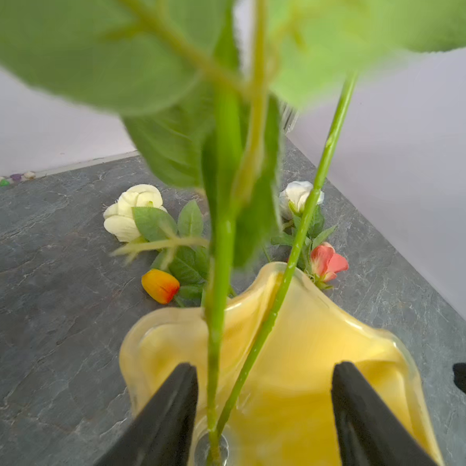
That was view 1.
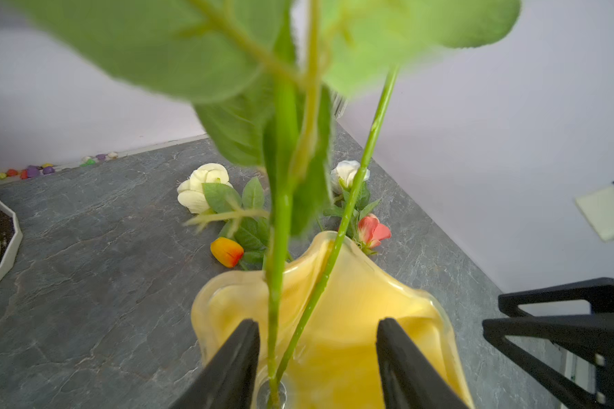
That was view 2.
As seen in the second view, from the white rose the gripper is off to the right.
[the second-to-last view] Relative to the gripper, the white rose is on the left.
